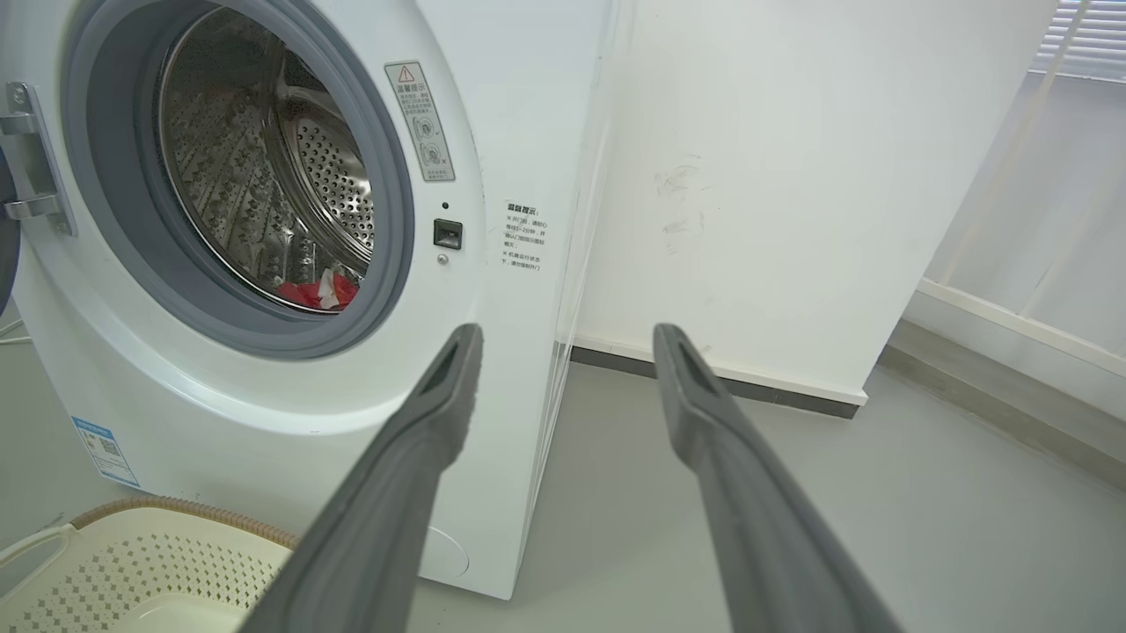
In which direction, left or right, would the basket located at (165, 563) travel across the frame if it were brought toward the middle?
Right.
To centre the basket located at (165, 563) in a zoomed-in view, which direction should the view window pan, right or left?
Left.
